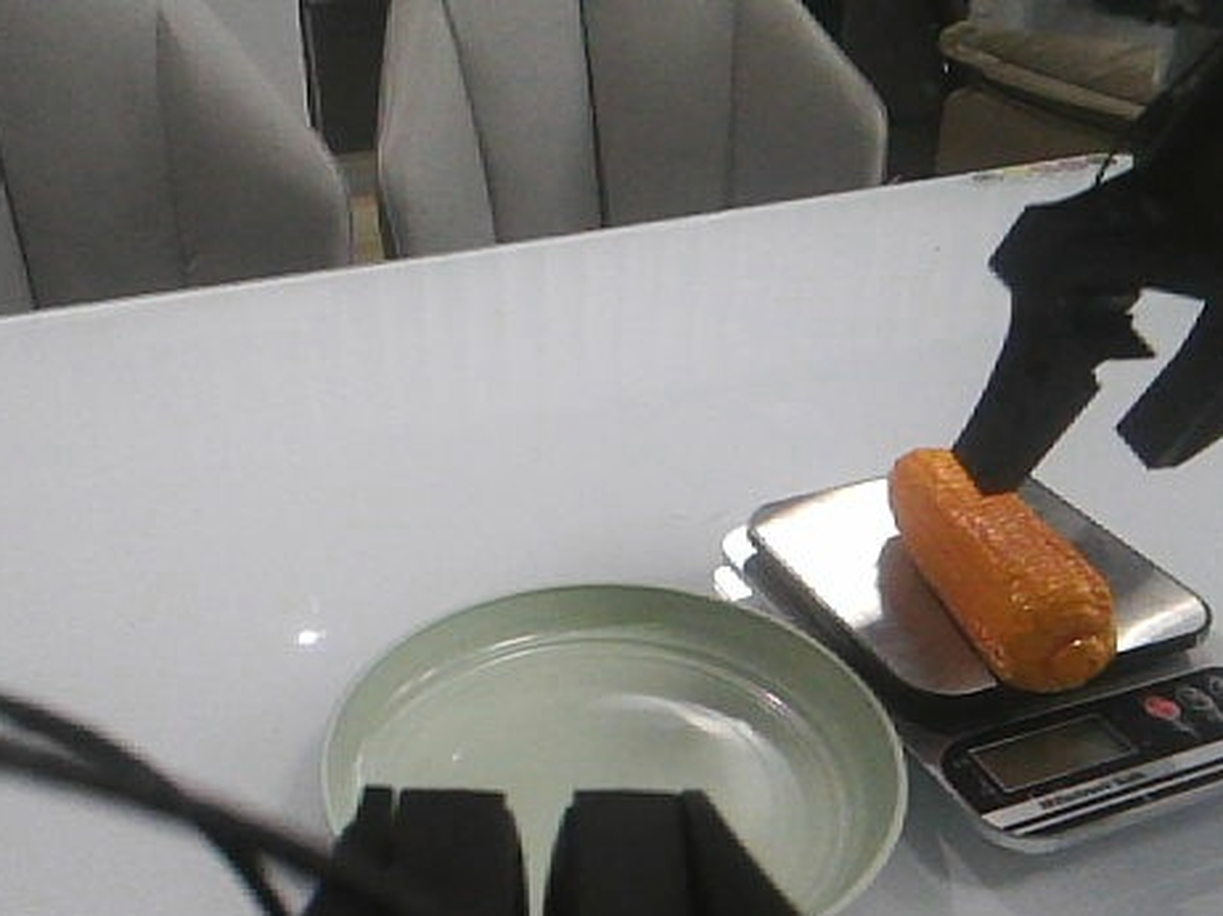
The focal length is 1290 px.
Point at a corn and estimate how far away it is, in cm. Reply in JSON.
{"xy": [1033, 607], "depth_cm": 43.8}
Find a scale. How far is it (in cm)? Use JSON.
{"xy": [1057, 769], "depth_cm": 44.2}
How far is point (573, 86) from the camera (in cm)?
122.7
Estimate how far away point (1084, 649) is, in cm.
43.3
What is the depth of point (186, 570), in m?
0.600
